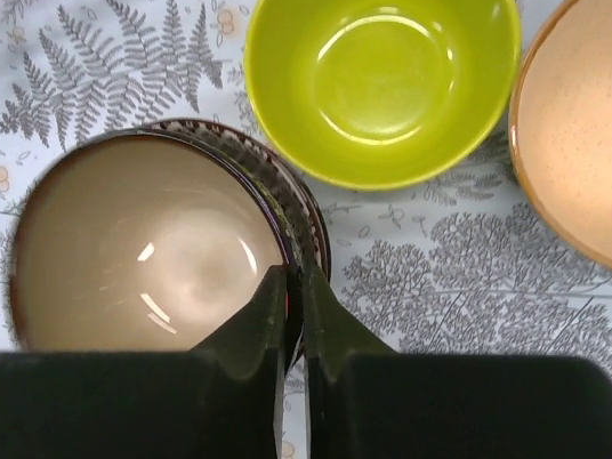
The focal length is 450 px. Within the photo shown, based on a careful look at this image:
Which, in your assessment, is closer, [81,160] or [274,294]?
[274,294]

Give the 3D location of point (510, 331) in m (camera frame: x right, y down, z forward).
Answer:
(0.104, 0.052, 0.228)

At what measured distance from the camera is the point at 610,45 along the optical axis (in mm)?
187

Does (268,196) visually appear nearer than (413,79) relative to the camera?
Yes

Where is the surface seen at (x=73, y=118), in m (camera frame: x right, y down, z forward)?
(-0.143, -0.069, 0.271)

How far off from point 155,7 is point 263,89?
0.363 ft

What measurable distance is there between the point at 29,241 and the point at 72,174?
30 mm

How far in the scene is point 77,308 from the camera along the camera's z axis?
0.18m

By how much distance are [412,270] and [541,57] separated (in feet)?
0.38

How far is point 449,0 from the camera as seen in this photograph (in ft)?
0.65

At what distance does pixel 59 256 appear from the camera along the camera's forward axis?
173 millimetres

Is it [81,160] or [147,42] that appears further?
[147,42]

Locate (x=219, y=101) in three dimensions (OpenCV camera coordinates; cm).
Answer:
(-4.9, -7.3, 25.1)

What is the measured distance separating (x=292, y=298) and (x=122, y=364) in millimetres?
101

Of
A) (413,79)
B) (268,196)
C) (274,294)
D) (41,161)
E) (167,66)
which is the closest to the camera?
(274,294)

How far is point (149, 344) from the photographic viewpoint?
7.51 inches

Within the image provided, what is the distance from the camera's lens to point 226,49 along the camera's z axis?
0.25 metres

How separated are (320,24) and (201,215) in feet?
0.37

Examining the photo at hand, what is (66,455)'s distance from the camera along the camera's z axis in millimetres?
30

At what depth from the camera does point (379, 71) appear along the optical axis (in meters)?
0.22

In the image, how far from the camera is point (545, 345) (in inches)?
8.86

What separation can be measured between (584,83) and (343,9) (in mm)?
117

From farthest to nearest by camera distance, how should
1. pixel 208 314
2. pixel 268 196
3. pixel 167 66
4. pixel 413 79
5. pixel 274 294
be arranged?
pixel 167 66 → pixel 413 79 → pixel 208 314 → pixel 268 196 → pixel 274 294
